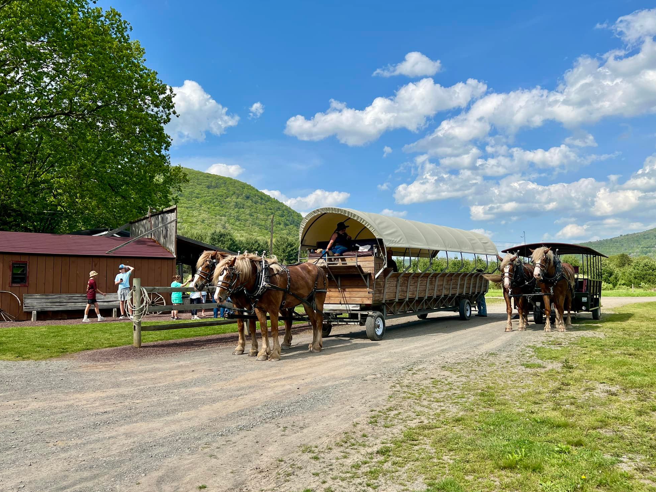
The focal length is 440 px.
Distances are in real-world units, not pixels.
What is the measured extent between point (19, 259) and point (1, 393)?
1467 centimetres

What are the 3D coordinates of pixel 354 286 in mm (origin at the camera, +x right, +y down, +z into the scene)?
(757, 1154, 12409)

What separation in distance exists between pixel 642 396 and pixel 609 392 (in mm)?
400

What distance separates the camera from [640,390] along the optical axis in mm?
6202

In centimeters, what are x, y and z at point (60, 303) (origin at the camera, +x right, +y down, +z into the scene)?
(-1158, 248, 1893)

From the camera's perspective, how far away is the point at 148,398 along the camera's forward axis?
6.44 meters

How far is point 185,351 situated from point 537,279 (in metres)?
10.1

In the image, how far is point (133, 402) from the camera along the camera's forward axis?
6227 millimetres

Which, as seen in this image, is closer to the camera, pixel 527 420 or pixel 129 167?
pixel 527 420

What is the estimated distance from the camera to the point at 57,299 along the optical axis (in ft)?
61.9

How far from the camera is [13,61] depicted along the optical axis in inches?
872

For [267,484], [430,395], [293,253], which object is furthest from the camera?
[293,253]

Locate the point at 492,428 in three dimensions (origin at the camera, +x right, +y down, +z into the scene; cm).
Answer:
(180, 199, 475)

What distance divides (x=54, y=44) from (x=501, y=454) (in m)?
27.6

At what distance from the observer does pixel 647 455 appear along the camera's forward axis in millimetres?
3995

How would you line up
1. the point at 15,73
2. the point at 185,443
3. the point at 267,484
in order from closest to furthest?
the point at 267,484
the point at 185,443
the point at 15,73

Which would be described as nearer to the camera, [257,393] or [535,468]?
[535,468]

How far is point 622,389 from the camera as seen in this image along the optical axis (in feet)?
20.7

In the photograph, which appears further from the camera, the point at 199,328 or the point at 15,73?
the point at 15,73

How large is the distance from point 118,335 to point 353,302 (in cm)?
707

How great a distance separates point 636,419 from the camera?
4.98m

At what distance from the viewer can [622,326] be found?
1399cm

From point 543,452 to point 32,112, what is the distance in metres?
27.0
